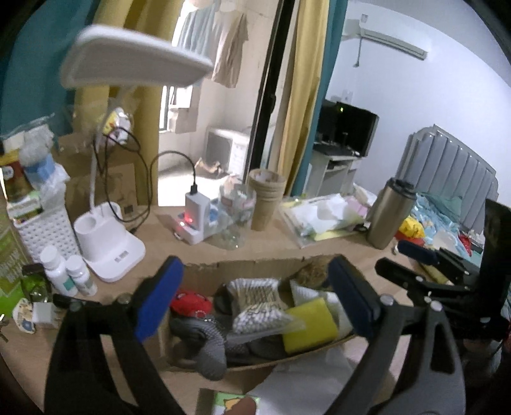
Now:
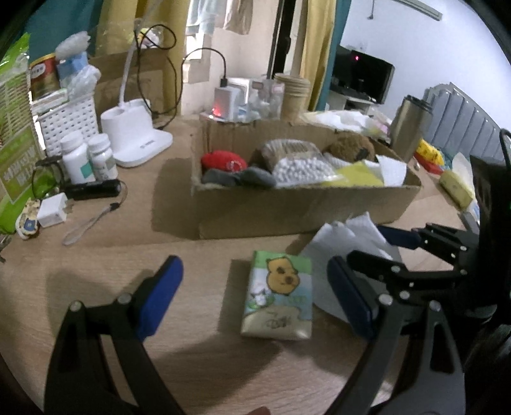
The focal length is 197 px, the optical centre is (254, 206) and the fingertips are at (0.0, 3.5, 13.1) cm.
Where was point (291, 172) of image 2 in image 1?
[249, 325]
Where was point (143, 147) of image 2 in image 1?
[118, 260]
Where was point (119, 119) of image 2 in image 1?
[92, 234]
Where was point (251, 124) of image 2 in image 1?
[215, 266]
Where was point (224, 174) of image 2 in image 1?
[189, 324]
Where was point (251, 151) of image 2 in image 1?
[216, 286]
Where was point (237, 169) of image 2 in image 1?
[201, 317]
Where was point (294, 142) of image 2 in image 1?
[257, 285]
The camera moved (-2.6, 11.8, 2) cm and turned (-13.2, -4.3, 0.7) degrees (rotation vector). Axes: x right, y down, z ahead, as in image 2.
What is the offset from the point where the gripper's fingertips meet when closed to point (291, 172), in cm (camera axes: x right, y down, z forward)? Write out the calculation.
Match in image 1: (249, 325)
Lens distortion: too large to triangulate
Depth ≈ 18.9 cm
Right of the camera ≈ 3.7 cm
Down from the camera ≈ -3.3 cm
Offset = (right, down, depth) - fingertips = (3.7, -3.3, 18.9) - (0.0, 3.5, 13.1) = (3.7, -6.8, 5.8) cm
Would closing now pinch that exact spot? no
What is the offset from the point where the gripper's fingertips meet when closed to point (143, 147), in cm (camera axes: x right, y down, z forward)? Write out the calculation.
Match in image 1: (118, 260)
Lens distortion: too large to triangulate
Depth ≈ 25.6 cm
Right of the camera ≈ -17.0 cm
Down from the camera ≈ -9.1 cm
Offset = (right, down, depth) - fingertips = (-17.0, -9.1, 25.6) - (0.0, 3.5, 13.1) = (-17.0, -12.6, 12.5) cm
Would closing now pinch that exact spot? no
